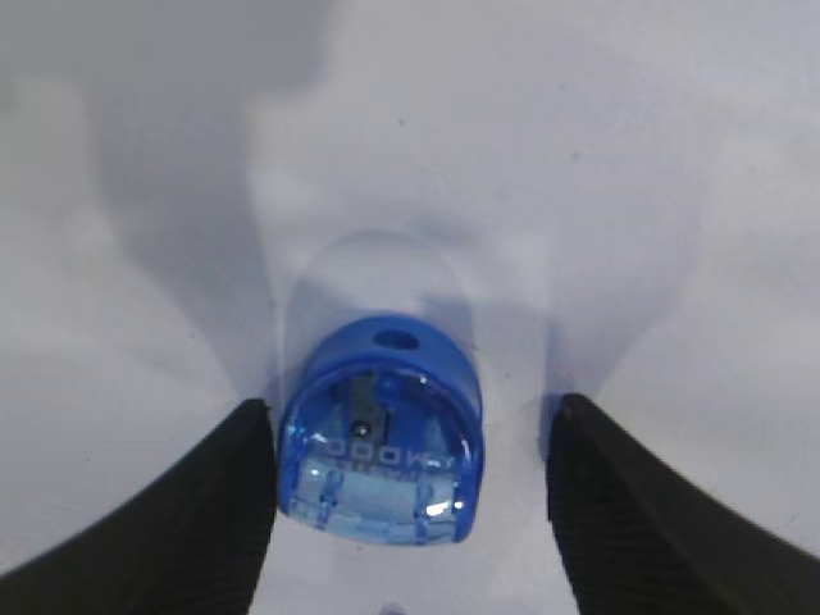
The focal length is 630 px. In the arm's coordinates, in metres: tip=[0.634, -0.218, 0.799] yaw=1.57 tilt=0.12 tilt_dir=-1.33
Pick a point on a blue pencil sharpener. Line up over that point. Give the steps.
Blue pencil sharpener: at (382, 434)
Spot straight below the gripper: (406, 415)
Offset right in the picture ≈ -0.002 m
Offset up in the picture ≈ 0.007 m, after correcting for the viewing angle (in raw pixels, the point is below the landing spot)
Picture right, in the arm's axes = (cos(yaw), sin(yaw)) = (cos(1.57), sin(1.57)) = (0.001, 1.000)
Picture up, in the arm's axes = (-sin(yaw), cos(yaw)) = (-1.000, 0.001)
Move = offset right × picture right + offset up × picture up = -0.002 × (0.001, 1.000) + 0.007 × (-1.000, 0.001) = (-0.007, -0.002) m
Target = tip + move = (0.634, -0.218) + (-0.007, -0.002) = (0.627, -0.220) m
Length of the move = √((-0.007)² + (-0.002)²) = 0.007 m
Lined up before the move (within 0.02 m)? 0.007 < 0.02, so yes
